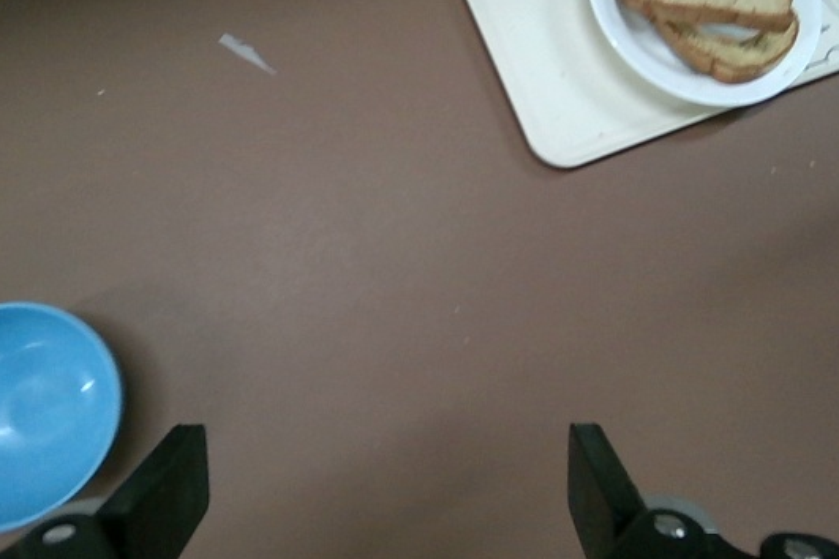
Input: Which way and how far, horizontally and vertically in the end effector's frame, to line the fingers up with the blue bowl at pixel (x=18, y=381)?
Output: 265 millimeters to the left, then 77 millimeters down.
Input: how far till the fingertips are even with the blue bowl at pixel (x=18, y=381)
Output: Around 236 millimeters.
